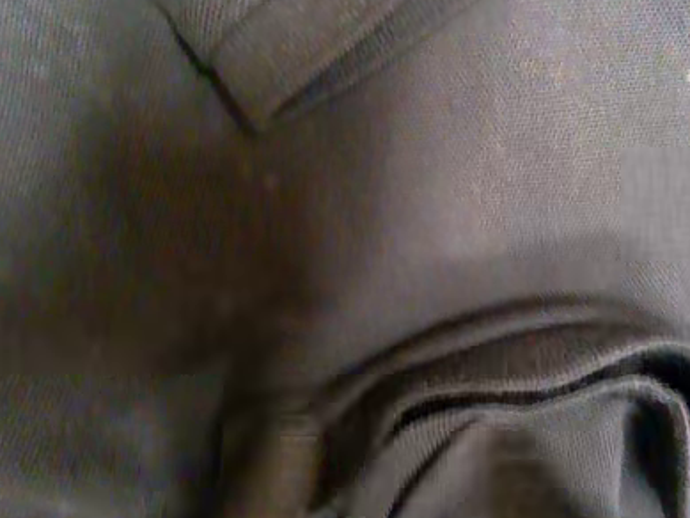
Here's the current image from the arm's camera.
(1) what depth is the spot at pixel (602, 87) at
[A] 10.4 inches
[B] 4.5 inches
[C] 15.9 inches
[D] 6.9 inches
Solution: [B] 4.5 inches
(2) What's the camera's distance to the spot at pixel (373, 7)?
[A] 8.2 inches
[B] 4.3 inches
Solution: [B] 4.3 inches
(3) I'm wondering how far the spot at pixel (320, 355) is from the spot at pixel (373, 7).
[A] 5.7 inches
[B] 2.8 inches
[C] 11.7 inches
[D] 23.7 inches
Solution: [B] 2.8 inches
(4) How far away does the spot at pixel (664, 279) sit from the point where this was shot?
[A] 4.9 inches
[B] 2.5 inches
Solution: [A] 4.9 inches
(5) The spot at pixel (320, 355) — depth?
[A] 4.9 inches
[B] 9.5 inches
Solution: [A] 4.9 inches
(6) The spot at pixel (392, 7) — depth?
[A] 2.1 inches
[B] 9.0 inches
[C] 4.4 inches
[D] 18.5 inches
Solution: [C] 4.4 inches
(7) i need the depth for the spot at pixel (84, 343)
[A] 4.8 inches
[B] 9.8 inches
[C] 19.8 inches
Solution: [A] 4.8 inches
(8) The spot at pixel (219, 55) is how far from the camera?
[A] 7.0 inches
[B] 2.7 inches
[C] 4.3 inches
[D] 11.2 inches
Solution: [C] 4.3 inches
